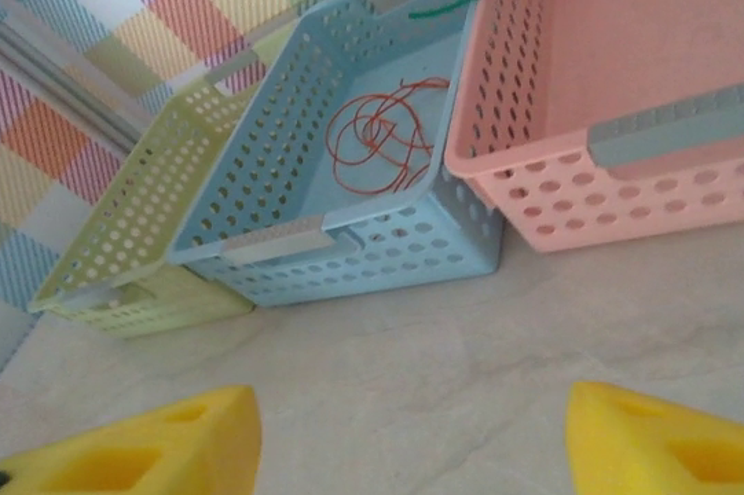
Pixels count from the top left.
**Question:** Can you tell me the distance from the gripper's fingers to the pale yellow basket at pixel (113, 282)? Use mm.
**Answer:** 350 mm

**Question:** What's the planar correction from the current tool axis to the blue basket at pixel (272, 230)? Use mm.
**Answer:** left by 72 mm; down by 66 mm

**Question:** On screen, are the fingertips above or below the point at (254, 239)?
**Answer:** below

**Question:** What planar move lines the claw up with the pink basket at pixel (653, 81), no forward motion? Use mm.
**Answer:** right by 144 mm; up by 0 mm

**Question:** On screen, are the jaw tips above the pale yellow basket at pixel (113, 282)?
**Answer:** no

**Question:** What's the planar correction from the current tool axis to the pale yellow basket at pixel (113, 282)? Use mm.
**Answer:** left by 205 mm; down by 141 mm

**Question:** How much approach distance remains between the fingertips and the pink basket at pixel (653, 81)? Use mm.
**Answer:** 246 mm

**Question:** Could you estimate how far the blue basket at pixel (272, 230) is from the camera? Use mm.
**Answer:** 290 mm

